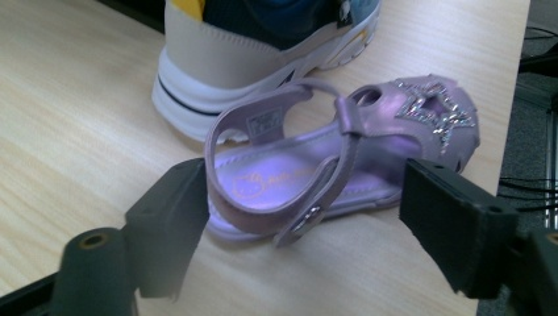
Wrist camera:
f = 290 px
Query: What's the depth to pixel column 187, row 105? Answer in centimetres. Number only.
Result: 15.9
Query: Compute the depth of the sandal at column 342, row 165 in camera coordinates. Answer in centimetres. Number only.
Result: 11.7
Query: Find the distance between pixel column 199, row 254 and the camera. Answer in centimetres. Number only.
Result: 15.3
